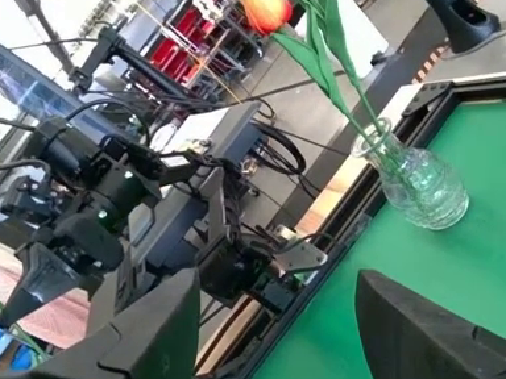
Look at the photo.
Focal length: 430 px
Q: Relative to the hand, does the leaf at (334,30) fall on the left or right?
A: Right
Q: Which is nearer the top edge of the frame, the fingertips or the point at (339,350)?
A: The fingertips
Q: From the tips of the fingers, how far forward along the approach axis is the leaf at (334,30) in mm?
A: 302 mm
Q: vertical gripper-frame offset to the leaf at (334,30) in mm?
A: Up: 78 mm
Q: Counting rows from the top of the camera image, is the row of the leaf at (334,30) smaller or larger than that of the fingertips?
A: Smaller
